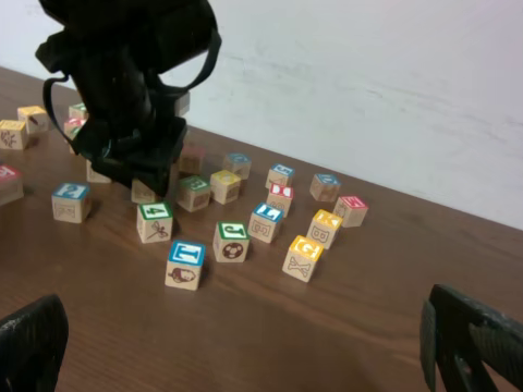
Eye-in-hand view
How far ahead, along the approach direction, is the blue-edged cube at column 185, row 257 from the gripper fingers? (in cm)
19.1

How far does the yellow-faced cube at column 304, row 252 sit to either side of the jaws? (in cm) Positive means left.
-6.4

Along the approach axis, how far is the yellow-faced cube at column 304, row 252 ahead of the jaws? (in cm)
23.0

Is the blue-edged cube at column 185, row 257 positioned to the left or right of the gripper in this frame?
left

